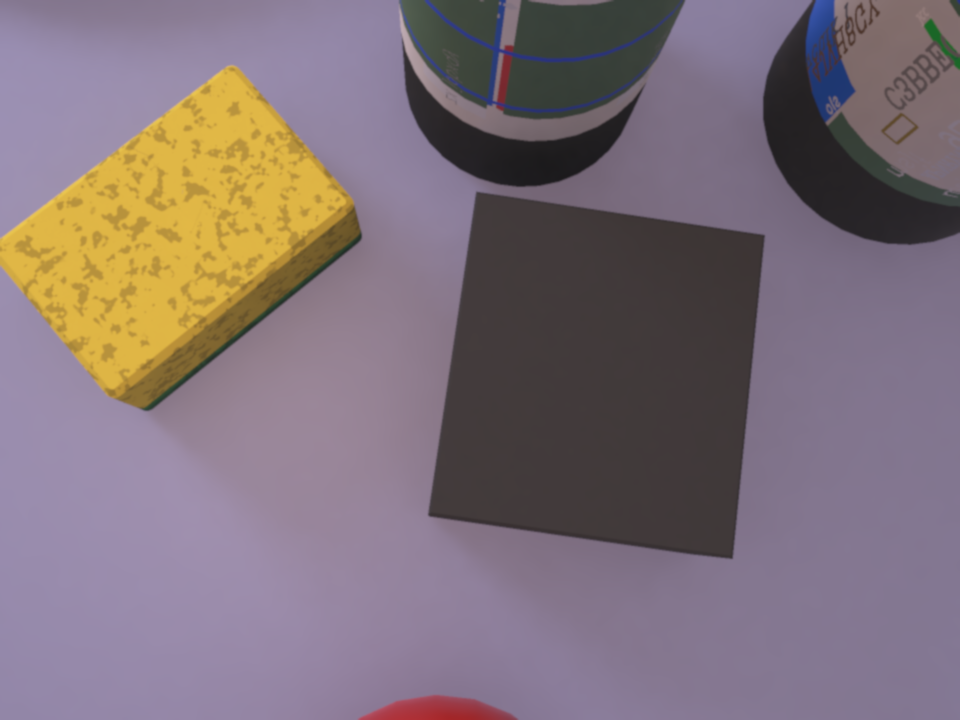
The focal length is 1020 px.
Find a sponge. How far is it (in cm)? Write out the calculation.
Location: (181, 241)
Edge pixels: (59, 337), (302, 141)
Size in pixels = √((302 - 59)² + (337 - 141)²) = 312 px
Actual size ≈ 8.6 cm
Distance from the camera = focal length × actual size / size in pixels = 1020 × 8.6 / 312 = 28.1 cm
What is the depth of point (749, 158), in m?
0.332
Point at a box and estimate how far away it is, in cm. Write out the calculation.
Location: (600, 377)
Edge pixels: (580, 537), (627, 214)
Size in pixels = √((627 - 580)² + (537 - 214)²) = 326 px
Actual size ≈ 8.9 cm
Distance from the camera = focal length × actual size / size in pixels = 1020 × 8.9 / 326 = 27.8 cm
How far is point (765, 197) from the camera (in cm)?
33.1
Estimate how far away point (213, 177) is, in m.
0.288
